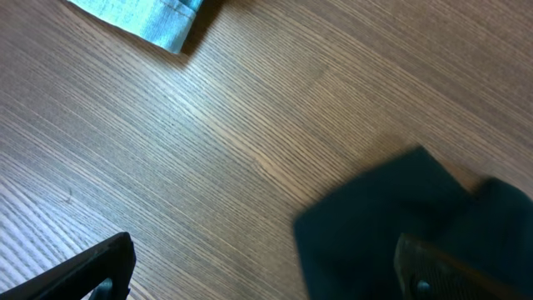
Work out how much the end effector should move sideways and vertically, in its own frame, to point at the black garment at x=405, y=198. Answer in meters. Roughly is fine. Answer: right 0.11, then down 0.05
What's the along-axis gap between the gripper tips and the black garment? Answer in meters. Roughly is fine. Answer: 0.10
